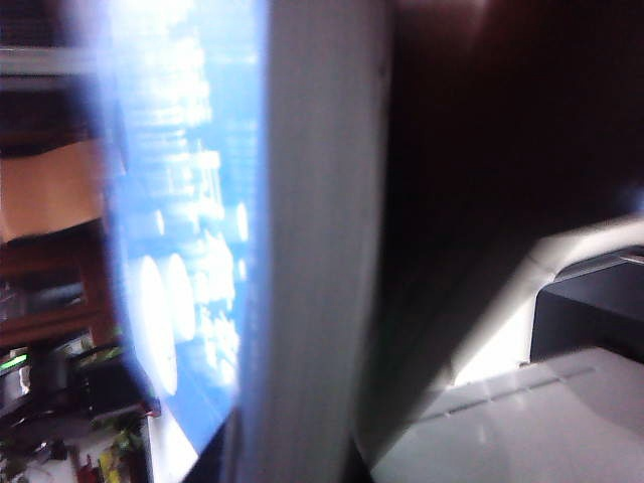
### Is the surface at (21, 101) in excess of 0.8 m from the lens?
No.

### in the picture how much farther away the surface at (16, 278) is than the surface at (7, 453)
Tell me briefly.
Close to 1.84 m.

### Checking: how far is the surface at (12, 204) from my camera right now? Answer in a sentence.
I'd say 2.19 m.

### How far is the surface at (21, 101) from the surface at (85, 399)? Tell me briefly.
About 0.32 m, straight-line.

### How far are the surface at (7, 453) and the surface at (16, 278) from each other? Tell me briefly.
Roughly 2.22 m.

